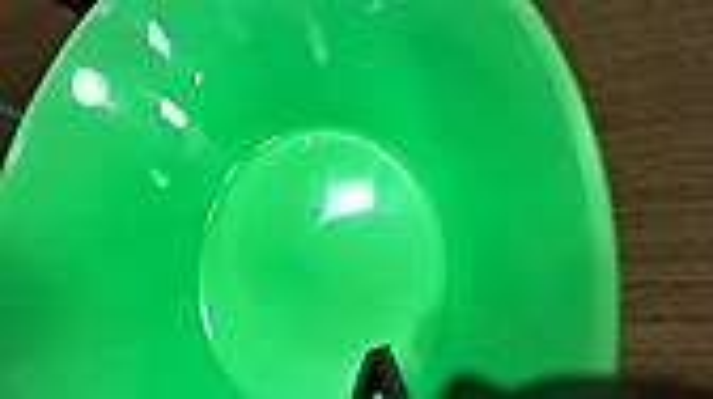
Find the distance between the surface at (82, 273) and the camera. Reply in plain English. From where the picture was taken, the surface at (82, 273) is about 7 inches away.
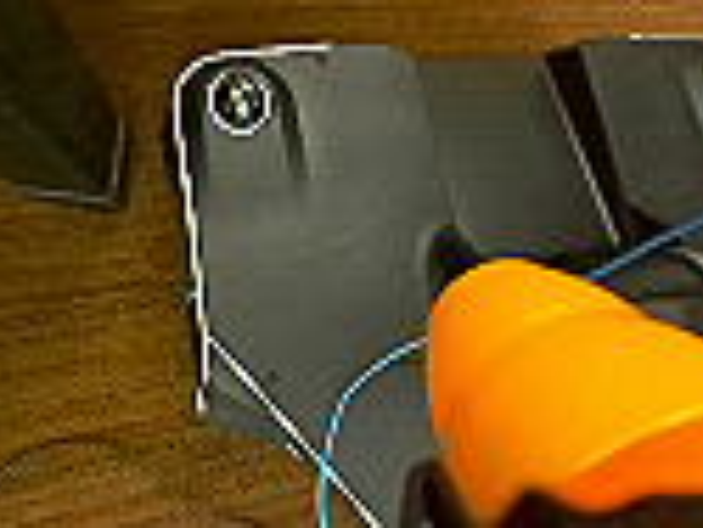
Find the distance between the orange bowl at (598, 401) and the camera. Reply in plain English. From where the picture was taken, the orange bowl at (598, 401) is about 5 inches away.
